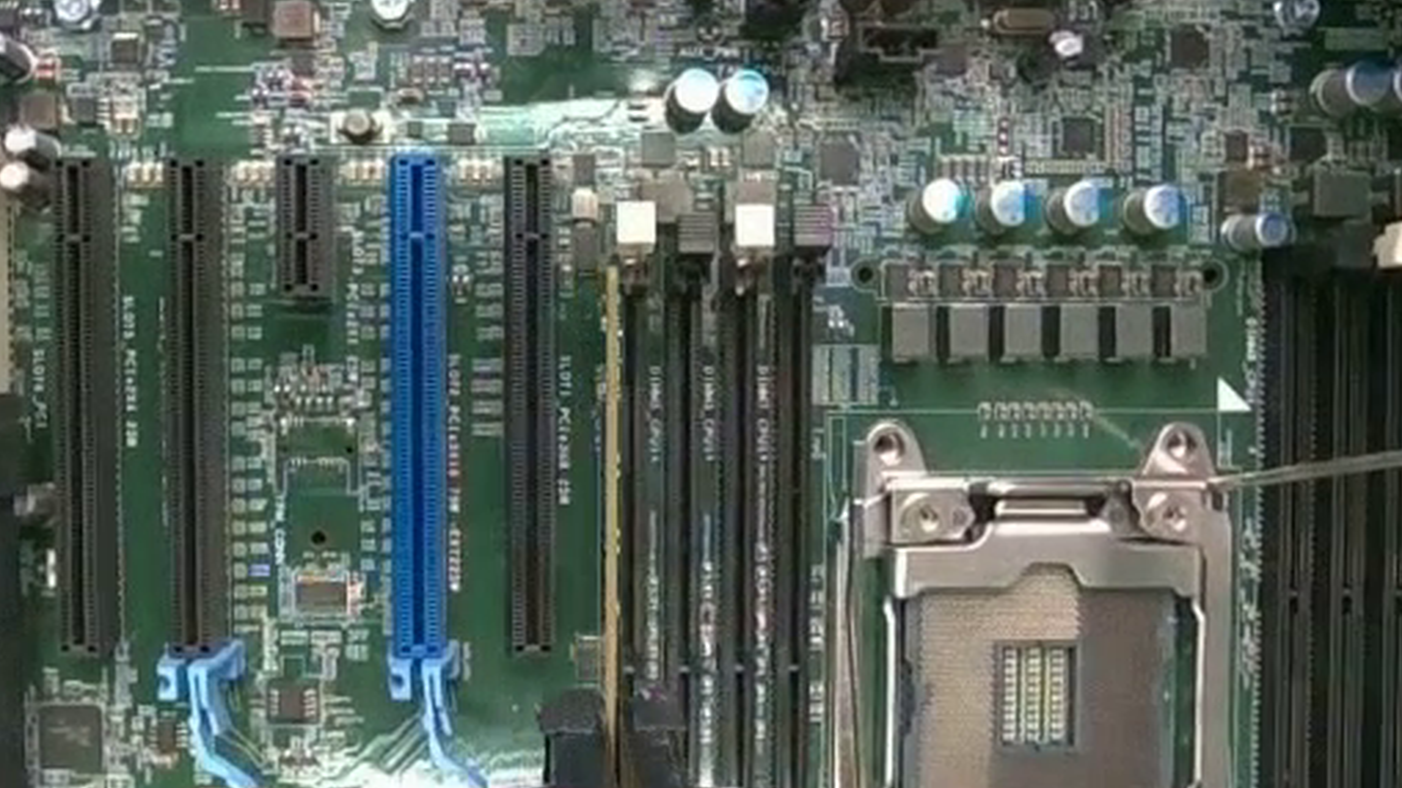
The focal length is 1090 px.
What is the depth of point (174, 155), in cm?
20.3
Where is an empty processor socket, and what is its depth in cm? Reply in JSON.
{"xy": [1026, 673], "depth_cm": 20.5}
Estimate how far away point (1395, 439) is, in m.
0.201
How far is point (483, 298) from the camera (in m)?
0.205
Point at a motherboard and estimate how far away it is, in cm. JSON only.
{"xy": [337, 70], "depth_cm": 20.3}
